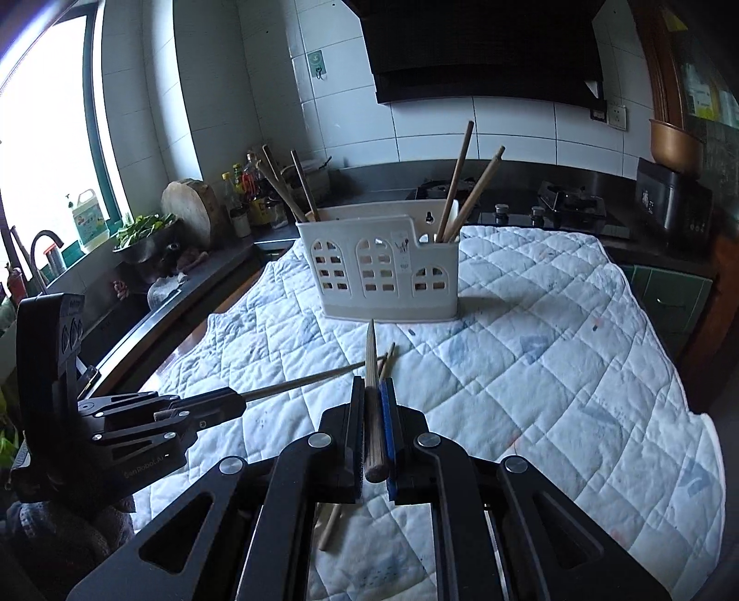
Is the surface at (x=406, y=381) less than 0.1 metres from the camera? -> No
Checking: how far is the surface at (x=448, y=145) from the surface at (x=406, y=381)? -> 1.028 metres
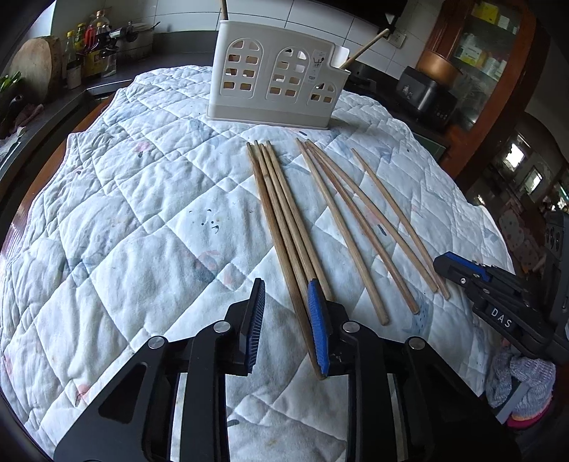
Is the surface at (x=207, y=286) less than 0.3 metres from the camera? -> Yes
Checking: how far is the surface at (x=292, y=79) from the surface at (x=283, y=105)? -> 0.041 metres
